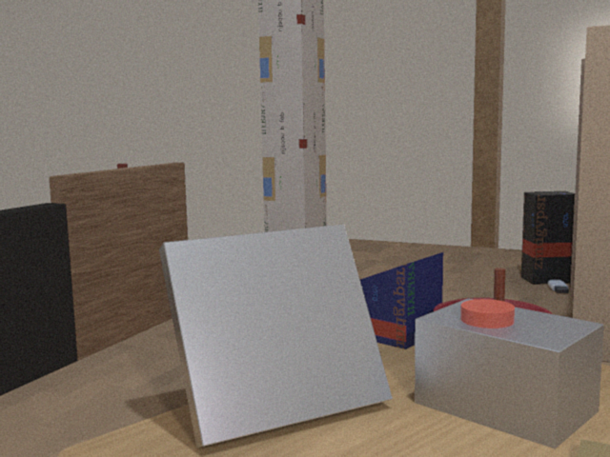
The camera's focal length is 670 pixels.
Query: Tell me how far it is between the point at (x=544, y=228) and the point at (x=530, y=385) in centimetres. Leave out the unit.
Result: 39.2
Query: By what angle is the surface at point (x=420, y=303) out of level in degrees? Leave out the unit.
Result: 90
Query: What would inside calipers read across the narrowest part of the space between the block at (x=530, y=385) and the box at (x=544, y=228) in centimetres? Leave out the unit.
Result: 29.8
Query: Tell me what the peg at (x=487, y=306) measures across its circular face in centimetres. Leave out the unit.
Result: 3.2
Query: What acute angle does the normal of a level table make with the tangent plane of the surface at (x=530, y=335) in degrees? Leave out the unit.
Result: 90
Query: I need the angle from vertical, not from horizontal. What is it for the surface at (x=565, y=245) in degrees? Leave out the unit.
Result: 0
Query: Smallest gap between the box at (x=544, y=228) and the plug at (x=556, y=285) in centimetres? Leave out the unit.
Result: 1.0
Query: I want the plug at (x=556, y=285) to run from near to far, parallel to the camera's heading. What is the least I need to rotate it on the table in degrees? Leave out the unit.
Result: 7
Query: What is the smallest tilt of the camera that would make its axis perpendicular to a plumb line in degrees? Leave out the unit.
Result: 9
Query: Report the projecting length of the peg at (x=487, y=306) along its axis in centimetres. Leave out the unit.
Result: 0.9
